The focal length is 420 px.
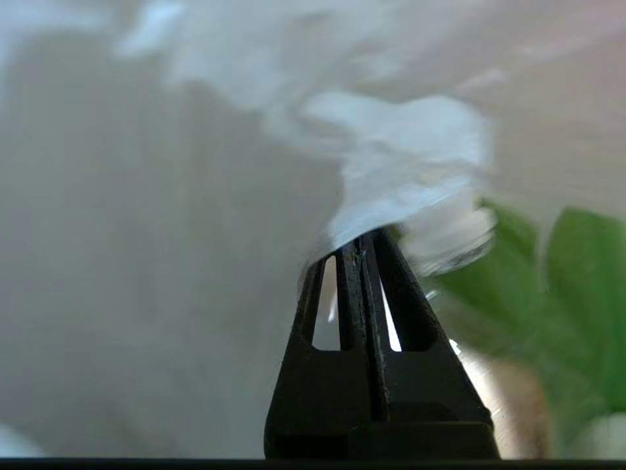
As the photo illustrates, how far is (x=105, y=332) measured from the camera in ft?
0.544

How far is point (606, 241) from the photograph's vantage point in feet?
0.537

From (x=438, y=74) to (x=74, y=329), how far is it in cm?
17.4

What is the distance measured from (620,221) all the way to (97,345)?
0.212 meters

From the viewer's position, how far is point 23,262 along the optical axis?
166 mm

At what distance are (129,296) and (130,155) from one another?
0.056 meters

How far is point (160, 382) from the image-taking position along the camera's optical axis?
0.166 metres

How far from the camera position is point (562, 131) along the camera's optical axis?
0.534 feet

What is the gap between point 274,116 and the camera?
163mm

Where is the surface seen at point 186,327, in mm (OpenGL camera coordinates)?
(-49, -36, -166)

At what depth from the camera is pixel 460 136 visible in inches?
6.34

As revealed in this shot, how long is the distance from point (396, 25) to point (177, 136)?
9.5cm

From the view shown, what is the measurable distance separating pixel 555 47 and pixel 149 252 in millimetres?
178

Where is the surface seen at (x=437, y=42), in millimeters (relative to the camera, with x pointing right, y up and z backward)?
(48, 73, -159)

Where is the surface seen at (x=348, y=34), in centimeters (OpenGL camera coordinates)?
(1.4, 7.6, -16.0)

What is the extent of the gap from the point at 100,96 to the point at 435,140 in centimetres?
13.2

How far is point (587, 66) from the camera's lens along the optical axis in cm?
16.2

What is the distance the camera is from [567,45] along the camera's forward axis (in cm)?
16.1
